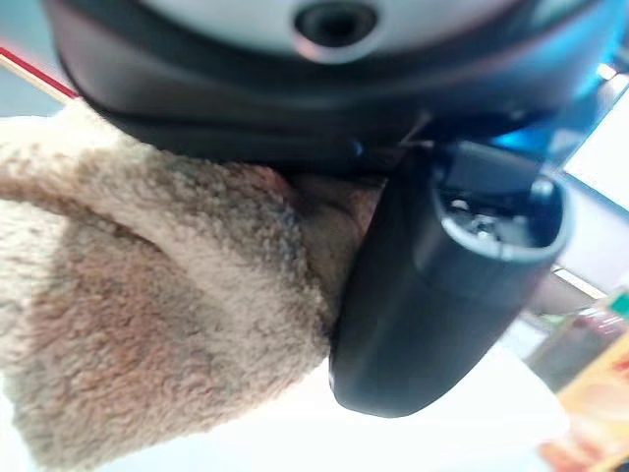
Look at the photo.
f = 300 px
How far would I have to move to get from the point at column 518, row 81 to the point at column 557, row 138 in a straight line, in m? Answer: Roughly 0.018 m in a straight line.
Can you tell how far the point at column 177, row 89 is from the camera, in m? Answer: The depth is 0.050 m.
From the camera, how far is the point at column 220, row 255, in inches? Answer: Roughly 2.6 in.
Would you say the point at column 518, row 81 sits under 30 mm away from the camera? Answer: no
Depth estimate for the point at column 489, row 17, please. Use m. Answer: Looks like 0.037 m.
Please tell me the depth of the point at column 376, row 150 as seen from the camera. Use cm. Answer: 6.2 cm or so.
